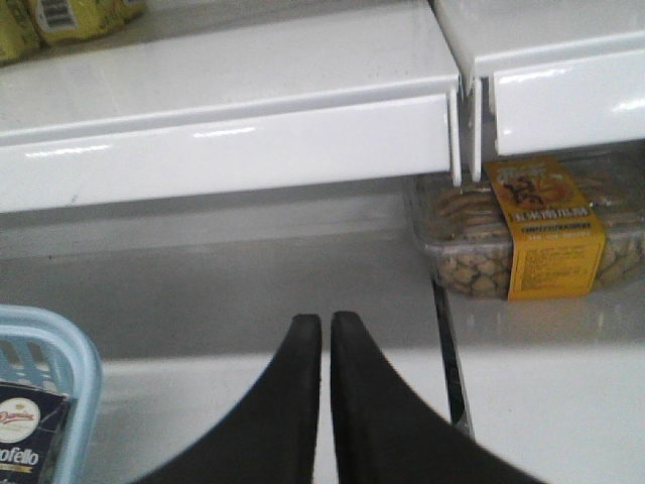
Do you know how far the fingertips are from the basket? -> roughly 26.9 centimeters
How far does the yellow label at column 556, row 229 sit to either side of the jaws? -> right by 20.3 centimeters
Along the approach axis only, how far from the fingertips to the yellow label at column 556, row 229? -> roughly 29.2 centimeters
